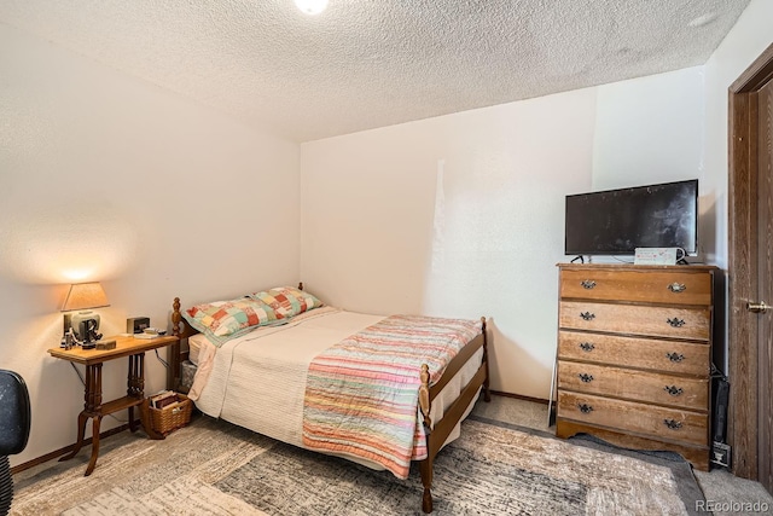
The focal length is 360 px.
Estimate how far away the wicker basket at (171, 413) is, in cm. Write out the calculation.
Edges: (148, 410), (193, 410)
Real size ≈ 31.1 cm
Size in the image = 193 − 148 = 45 px
Distance = focal length × real size ÷ size in the image = 360 × 31.1 ÷ 45 = 248.8 cm
